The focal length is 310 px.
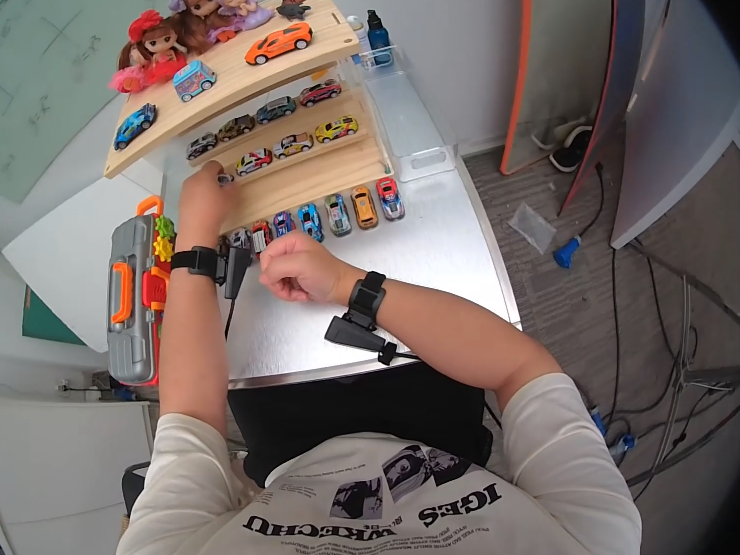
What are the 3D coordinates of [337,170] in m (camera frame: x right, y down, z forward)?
(-0.048, -0.171, 0.468)

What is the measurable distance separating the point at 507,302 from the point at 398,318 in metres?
0.157

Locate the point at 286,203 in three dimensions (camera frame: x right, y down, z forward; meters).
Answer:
(-0.133, -0.119, 0.472)

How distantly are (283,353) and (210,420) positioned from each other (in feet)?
0.498

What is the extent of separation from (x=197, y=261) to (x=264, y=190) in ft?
0.654

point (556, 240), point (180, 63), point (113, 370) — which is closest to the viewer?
point (180, 63)

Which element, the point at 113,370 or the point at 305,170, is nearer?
the point at 113,370

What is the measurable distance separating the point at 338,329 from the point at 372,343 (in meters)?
0.043

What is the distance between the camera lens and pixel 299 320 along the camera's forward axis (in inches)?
16.97

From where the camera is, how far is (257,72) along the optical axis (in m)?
0.230

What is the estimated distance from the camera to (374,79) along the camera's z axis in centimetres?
53.9

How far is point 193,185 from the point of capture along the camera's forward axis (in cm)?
35.3

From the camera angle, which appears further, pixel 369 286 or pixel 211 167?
pixel 211 167

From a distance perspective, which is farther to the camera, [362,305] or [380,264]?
[380,264]

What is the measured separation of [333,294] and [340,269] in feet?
0.102

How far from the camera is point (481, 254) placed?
1.332 ft

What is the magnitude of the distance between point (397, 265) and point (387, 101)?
330 mm

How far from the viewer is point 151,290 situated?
0.359 meters

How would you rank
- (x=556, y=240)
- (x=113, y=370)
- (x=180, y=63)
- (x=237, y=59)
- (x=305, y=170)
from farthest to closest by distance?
(x=556, y=240) → (x=305, y=170) → (x=113, y=370) → (x=180, y=63) → (x=237, y=59)

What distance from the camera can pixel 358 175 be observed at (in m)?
0.468

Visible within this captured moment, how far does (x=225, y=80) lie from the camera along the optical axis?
23.8cm

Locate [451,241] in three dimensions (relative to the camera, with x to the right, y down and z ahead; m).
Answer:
(0.115, -0.049, 0.419)

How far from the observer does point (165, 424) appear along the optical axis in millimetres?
258
